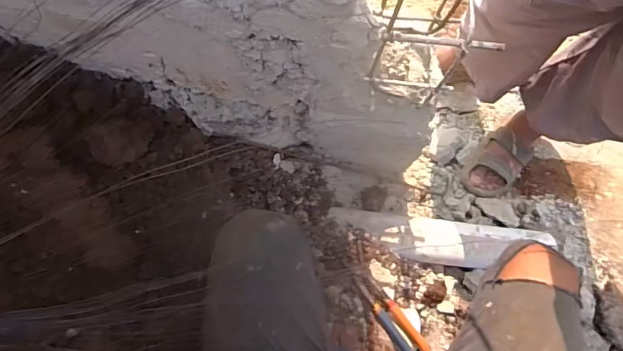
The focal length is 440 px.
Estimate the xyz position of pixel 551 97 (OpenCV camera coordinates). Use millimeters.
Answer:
(508, -167, 936)

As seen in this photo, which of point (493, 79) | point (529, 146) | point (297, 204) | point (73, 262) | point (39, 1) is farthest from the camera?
point (529, 146)

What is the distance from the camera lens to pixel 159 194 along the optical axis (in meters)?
0.635

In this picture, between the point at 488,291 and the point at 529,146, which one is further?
the point at 529,146

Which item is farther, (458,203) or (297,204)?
(458,203)

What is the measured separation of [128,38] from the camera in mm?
578

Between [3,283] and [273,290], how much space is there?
333 mm

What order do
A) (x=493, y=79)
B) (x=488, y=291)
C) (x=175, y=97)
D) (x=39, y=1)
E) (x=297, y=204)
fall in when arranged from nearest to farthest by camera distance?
(x=39, y=1), (x=488, y=291), (x=175, y=97), (x=297, y=204), (x=493, y=79)

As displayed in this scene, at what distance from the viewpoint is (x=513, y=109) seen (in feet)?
3.860

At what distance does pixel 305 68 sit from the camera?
0.593m

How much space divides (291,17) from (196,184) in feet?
1.052

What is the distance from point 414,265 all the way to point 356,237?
13.8cm

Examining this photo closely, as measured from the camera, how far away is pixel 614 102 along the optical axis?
66.0 centimetres

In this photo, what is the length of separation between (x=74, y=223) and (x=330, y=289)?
44.0 centimetres

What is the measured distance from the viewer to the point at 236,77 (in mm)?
621

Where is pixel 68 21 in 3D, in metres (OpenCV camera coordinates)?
(-0.316, -0.200, 0.555)

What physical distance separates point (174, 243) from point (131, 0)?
351 millimetres

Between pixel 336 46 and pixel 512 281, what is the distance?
0.399m

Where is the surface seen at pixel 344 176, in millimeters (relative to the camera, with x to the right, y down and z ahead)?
(68, 1, 916)

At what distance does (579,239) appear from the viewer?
1044mm

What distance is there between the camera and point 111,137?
607mm

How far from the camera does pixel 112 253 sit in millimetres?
598

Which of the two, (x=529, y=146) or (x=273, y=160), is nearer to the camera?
(x=273, y=160)
